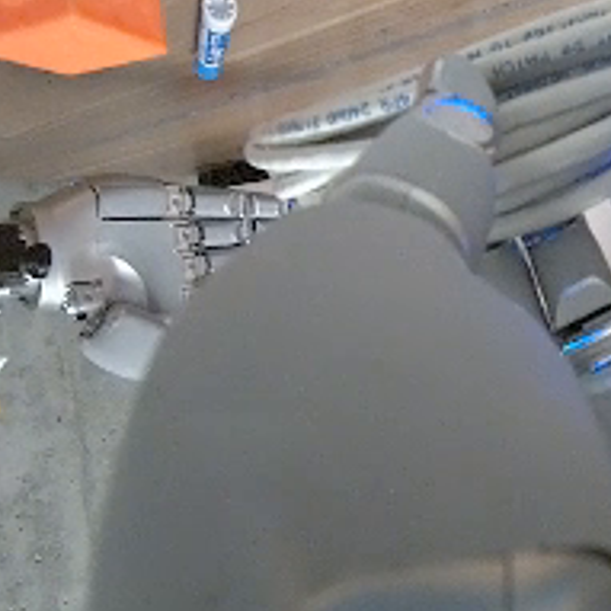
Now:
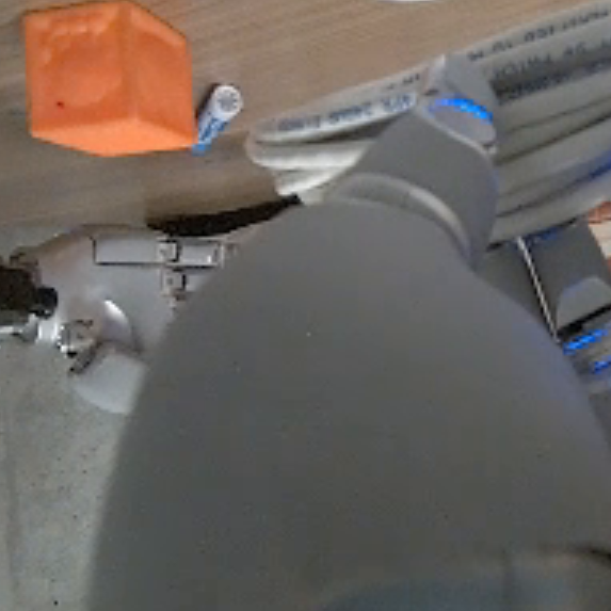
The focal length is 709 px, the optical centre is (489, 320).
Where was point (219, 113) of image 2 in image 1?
[213, 24]
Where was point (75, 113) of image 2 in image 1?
[8, 16]
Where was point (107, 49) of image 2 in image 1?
out of view
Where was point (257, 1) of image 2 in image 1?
out of view
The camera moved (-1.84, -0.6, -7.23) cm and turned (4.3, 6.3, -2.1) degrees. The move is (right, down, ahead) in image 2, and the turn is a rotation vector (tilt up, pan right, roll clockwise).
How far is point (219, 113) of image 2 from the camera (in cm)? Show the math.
Match in image 1: (213, 24)
Lens distortion: small, but non-square pixels can throw off triangulation
Depth by eye ≈ 46.7 cm
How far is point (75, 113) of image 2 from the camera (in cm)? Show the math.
Match in image 1: (8, 16)
Lens distortion: small, but non-square pixels can throw off triangulation
Depth by eye ≈ 33.4 cm
